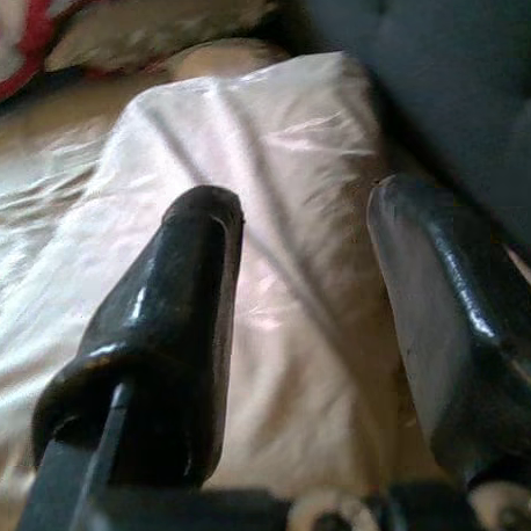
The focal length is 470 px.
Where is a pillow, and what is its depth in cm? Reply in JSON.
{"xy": [233, 56], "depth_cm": 81.0}
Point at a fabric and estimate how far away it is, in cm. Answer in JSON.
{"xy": [285, 135], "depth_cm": 50.6}
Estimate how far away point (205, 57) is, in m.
0.82
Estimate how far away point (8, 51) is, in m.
0.80
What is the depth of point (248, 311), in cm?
34.4
